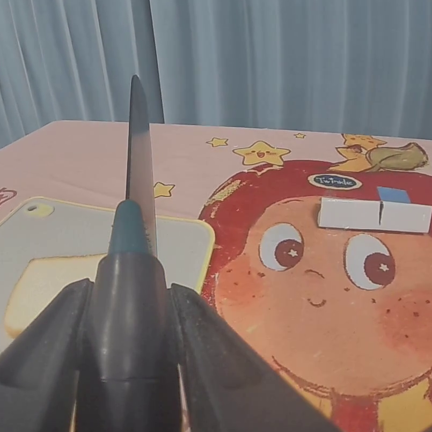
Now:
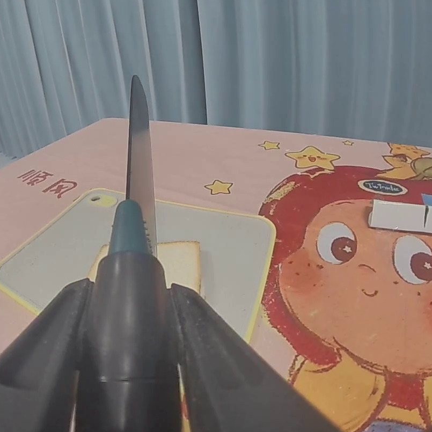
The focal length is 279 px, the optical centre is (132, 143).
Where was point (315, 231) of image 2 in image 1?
[258, 234]
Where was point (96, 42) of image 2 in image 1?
[51, 42]
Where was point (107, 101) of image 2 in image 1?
[64, 103]
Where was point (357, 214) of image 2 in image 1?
[305, 213]
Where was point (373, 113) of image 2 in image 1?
[329, 103]
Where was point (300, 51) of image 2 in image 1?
[254, 44]
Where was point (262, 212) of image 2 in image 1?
[203, 215]
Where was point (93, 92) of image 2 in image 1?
[50, 93]
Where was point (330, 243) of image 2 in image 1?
[274, 247]
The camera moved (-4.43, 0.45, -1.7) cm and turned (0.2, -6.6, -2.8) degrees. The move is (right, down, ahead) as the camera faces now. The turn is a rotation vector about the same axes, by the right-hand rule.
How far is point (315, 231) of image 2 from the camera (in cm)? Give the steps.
In image 1: (258, 234)
Lens distortion: too large to triangulate
Depth by eye ≈ 25.0 cm
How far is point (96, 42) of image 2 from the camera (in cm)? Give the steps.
In image 1: (51, 42)
Lens distortion: too large to triangulate
Depth by eye ≈ 140.6 cm
